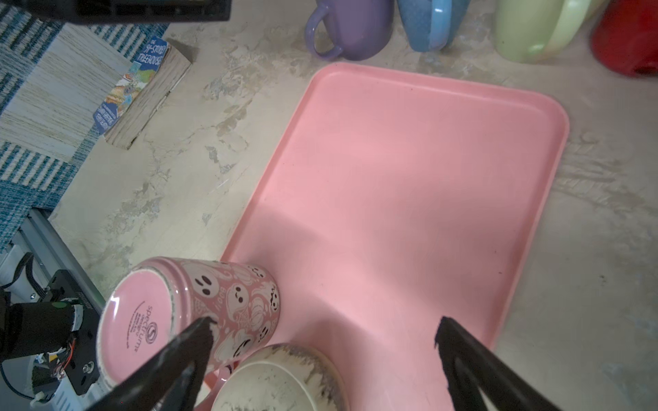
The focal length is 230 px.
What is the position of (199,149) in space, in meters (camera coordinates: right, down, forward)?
(-0.197, -0.078, 0.363)

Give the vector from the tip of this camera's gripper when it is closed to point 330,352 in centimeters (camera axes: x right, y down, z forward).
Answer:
(0.6, 8.3, 12.5)

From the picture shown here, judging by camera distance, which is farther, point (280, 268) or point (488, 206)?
point (280, 268)

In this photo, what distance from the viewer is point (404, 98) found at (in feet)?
0.87

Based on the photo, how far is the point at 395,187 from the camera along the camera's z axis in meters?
0.24

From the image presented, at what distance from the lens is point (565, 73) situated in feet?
0.71

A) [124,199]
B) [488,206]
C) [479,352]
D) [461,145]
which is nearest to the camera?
[479,352]

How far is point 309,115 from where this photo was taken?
0.997 feet

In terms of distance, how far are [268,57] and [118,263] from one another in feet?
1.25

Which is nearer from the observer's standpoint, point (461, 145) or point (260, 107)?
point (461, 145)

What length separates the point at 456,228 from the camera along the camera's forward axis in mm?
211

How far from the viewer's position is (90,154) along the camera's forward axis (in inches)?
18.55

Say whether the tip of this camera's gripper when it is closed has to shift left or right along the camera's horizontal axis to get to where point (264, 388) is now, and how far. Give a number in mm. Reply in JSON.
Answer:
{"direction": "left", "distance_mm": 38}

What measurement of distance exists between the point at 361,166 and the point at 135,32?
2.059 ft

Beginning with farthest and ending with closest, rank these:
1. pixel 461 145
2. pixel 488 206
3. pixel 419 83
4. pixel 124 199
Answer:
pixel 124 199
pixel 419 83
pixel 461 145
pixel 488 206

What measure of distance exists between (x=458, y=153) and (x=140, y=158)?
49.4cm

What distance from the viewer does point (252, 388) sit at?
0.15m

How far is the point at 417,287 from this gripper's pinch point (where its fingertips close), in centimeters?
14.4

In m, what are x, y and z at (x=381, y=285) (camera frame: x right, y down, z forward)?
(0.054, 0.074, 0.220)

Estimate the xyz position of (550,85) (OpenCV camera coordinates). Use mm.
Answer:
(214, -105, 220)

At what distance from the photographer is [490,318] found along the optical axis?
0.606ft

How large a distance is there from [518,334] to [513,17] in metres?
0.25

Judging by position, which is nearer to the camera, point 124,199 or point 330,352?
point 330,352

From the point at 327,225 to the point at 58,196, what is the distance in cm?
65.3

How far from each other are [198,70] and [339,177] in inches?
14.01

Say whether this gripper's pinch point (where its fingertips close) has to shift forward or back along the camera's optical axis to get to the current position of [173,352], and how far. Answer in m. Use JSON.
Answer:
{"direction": "back", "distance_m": 0.021}

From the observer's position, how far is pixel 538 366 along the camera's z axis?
0.17m
